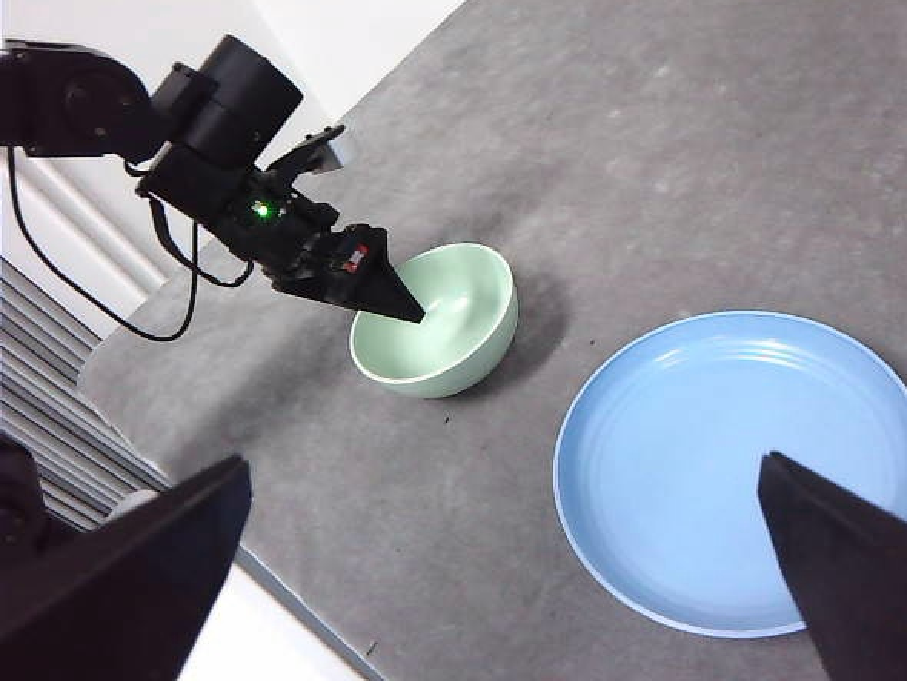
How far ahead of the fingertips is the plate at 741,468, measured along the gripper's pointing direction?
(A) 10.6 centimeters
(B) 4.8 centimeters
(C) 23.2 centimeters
(C)
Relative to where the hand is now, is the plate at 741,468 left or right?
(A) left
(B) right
(B)
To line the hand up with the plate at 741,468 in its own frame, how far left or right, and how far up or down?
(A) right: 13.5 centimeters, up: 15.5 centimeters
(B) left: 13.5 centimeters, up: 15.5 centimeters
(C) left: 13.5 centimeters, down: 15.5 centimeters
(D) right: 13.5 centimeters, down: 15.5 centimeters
(D)
